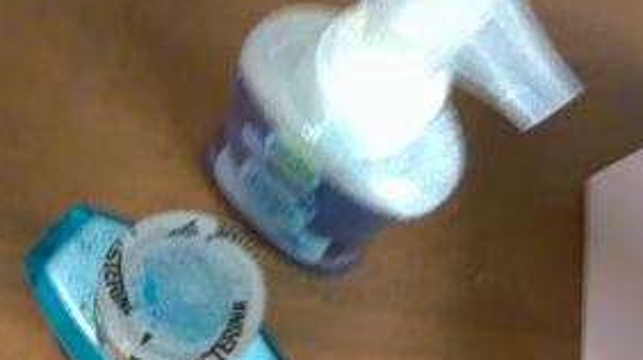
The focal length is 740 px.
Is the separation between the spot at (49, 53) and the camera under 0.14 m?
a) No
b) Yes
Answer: a
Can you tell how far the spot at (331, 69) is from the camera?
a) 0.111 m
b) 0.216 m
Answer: b
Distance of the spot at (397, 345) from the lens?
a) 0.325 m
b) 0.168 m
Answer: a
